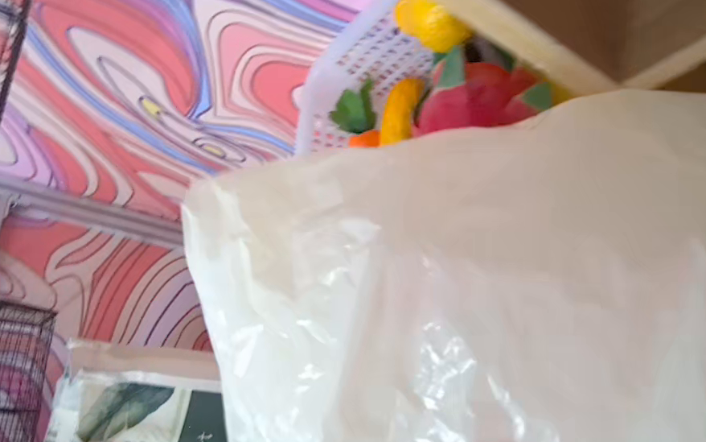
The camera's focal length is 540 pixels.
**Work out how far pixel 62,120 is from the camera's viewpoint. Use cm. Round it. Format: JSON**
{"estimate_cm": 72}

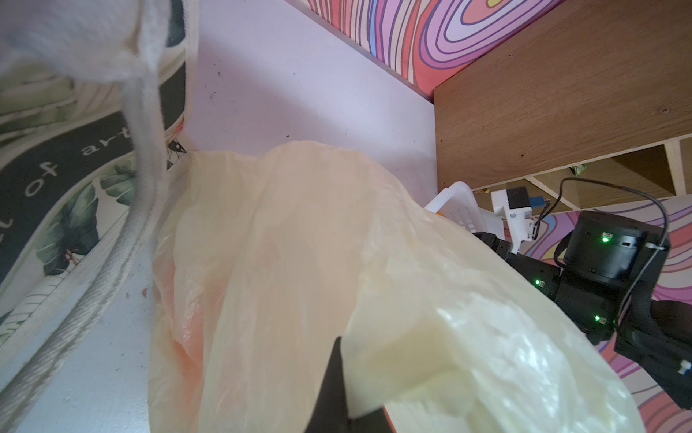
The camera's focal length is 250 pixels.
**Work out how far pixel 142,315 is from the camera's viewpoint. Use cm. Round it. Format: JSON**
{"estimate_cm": 23}

